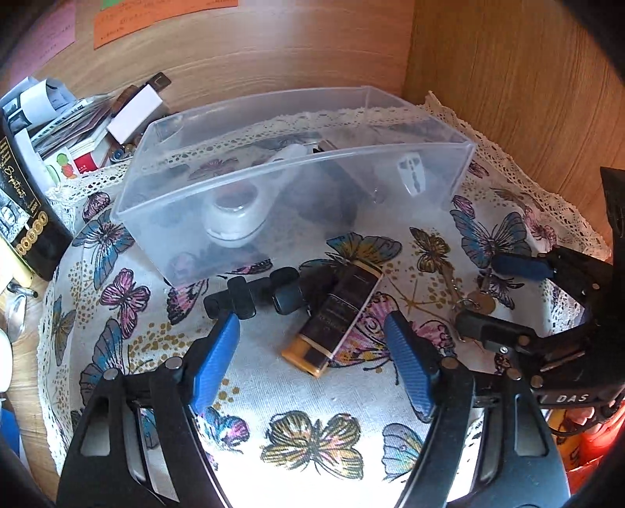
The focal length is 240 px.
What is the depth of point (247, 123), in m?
0.25
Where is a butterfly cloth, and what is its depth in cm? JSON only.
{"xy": [305, 395], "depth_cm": 10.8}
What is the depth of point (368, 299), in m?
0.14
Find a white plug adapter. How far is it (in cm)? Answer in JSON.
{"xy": [410, 172], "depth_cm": 15.1}
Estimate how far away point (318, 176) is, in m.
0.12
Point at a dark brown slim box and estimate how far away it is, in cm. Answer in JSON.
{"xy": [337, 314], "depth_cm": 12.8}
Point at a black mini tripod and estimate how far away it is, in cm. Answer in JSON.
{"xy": [254, 293], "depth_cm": 13.2}
